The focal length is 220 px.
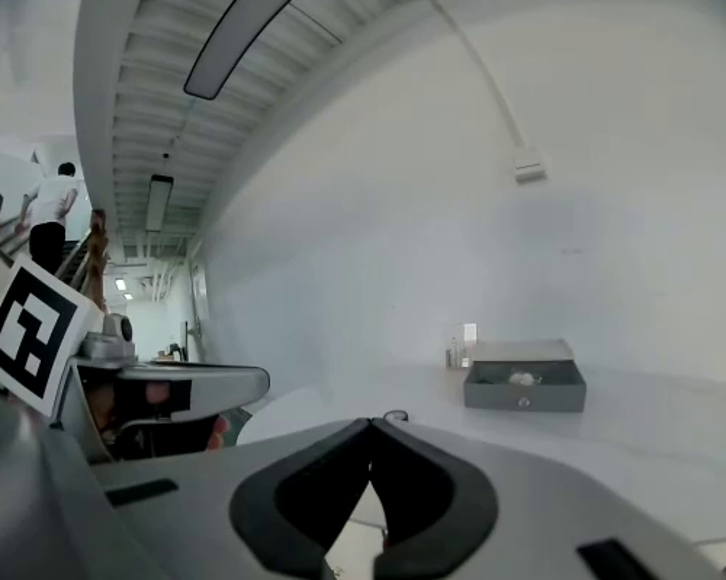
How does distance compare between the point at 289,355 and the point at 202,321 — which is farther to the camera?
the point at 202,321

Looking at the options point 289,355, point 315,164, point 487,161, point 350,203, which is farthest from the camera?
point 289,355

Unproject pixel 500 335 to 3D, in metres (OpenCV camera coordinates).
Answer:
(0.401, 0.129, 0.567)

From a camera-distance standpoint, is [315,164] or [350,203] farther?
[315,164]

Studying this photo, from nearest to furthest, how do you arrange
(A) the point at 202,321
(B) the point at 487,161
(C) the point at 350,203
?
(B) the point at 487,161
(C) the point at 350,203
(A) the point at 202,321

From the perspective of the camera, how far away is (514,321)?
54.3 centimetres

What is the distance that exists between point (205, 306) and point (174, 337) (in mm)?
2470

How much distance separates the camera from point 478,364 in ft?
1.587

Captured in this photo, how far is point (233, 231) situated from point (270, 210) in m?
0.636

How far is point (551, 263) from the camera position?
48.1 centimetres

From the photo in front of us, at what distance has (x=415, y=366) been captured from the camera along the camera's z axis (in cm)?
71.7

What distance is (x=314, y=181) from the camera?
1.032 metres

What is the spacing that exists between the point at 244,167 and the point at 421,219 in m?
1.628

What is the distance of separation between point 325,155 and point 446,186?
0.635m

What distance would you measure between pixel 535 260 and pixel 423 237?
1.146ft

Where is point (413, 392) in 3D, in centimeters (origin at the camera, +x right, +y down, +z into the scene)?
(12.9, 26.4, 52.2)

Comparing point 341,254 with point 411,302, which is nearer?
point 411,302

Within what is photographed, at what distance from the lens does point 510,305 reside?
0.550 metres

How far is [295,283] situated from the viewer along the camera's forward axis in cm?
114.1

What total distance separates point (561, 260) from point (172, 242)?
4.180m

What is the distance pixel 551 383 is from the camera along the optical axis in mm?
382

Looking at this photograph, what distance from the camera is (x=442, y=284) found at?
679 mm

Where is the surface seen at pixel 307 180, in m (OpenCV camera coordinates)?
(-0.288, -0.568, 1.066)
